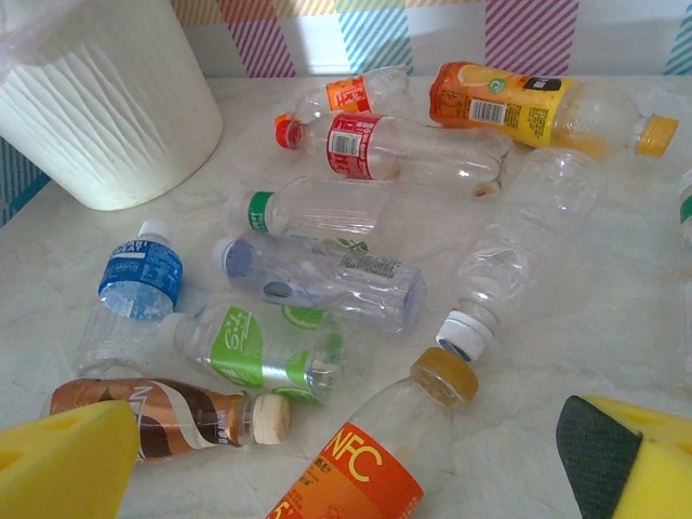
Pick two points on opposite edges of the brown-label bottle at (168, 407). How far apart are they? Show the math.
Physical size ≈ 5.1 cm
Edge pixels: (165, 458), (171, 379)
Size in the image = √((171 − 165)² + (458 − 379)²) = 79 px
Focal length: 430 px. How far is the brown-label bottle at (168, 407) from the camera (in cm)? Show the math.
Distance from the camera = focal length × physical size ÷ size in the image = 430 × 5.1 ÷ 79 = 27.8 cm
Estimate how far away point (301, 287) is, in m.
0.318
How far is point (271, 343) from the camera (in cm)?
27.9
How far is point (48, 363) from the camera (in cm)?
39.5
